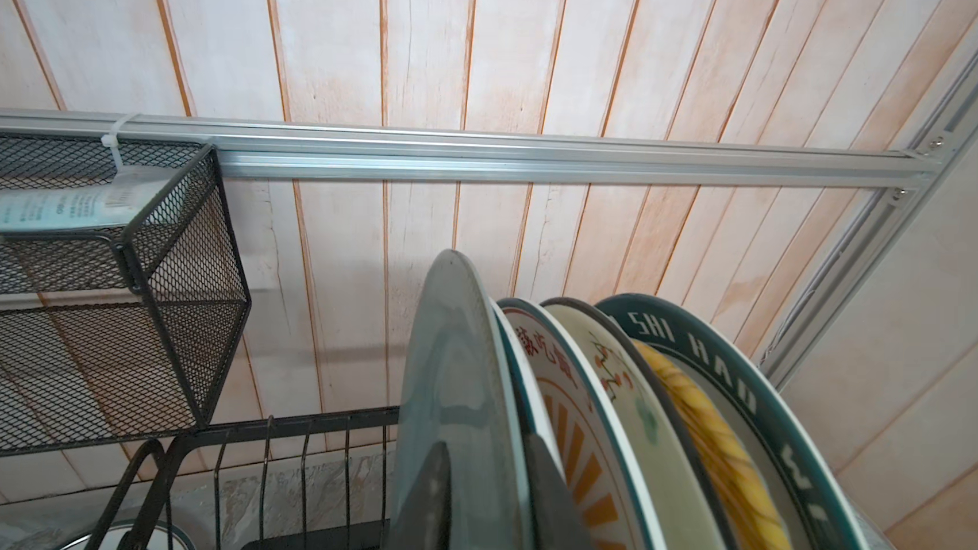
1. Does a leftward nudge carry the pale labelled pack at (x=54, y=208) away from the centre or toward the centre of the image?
Away from the centre
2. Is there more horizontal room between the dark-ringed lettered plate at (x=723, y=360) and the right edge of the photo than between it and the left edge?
No
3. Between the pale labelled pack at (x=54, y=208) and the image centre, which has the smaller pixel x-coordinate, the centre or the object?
The object
